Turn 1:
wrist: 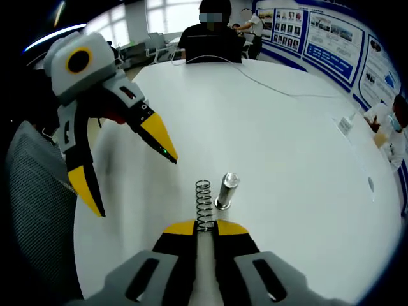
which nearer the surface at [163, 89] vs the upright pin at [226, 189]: The upright pin at [226, 189]
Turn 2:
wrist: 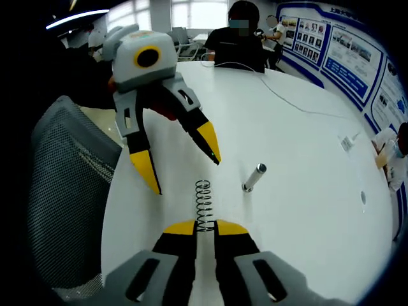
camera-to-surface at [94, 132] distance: 16.8 cm
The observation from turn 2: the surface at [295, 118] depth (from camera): 29.0 cm
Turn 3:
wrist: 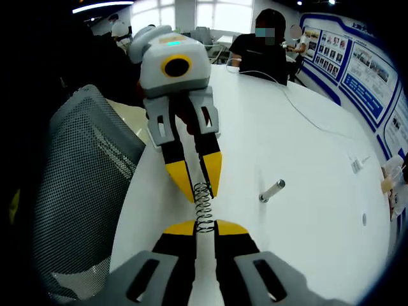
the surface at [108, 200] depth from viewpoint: 17.8 cm
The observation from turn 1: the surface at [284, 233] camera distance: 11.1 cm
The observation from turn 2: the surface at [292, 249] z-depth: 12.9 cm
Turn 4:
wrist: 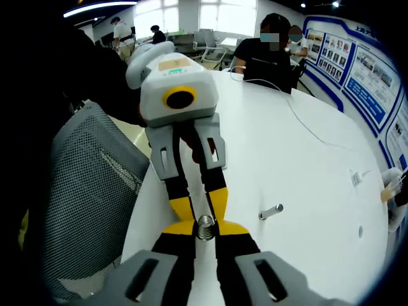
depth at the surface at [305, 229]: 17.4 cm
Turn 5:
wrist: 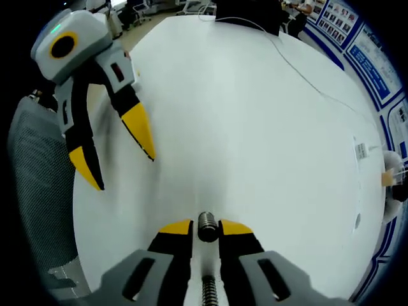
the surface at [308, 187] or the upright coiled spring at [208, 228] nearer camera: The upright coiled spring at [208, 228]
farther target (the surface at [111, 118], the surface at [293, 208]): The surface at [111, 118]
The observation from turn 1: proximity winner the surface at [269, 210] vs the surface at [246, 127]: The surface at [269, 210]
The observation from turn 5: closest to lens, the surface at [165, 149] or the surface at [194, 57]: The surface at [165, 149]
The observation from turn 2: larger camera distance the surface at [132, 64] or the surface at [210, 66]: The surface at [210, 66]
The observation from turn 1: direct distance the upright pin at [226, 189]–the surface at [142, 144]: 15.1 cm
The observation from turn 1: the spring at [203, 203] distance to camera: 13.7 cm
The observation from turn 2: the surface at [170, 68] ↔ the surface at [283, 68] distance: 394.2 cm
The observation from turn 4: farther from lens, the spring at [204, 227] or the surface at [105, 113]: The surface at [105, 113]
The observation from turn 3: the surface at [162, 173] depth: 21.3 cm
